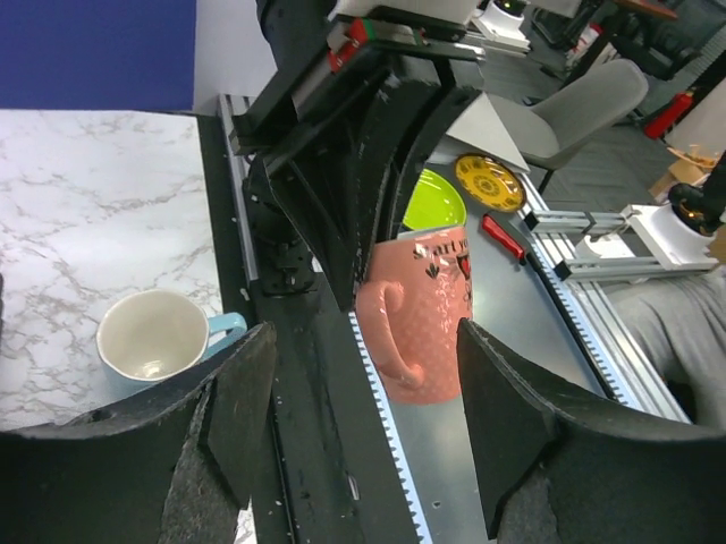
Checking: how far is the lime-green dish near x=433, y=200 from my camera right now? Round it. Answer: 74 cm
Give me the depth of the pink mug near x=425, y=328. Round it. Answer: 21 cm
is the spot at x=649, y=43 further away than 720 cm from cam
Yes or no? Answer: no
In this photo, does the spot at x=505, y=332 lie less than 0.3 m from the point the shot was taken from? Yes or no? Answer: no
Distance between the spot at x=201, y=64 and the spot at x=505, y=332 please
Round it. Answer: 61 cm
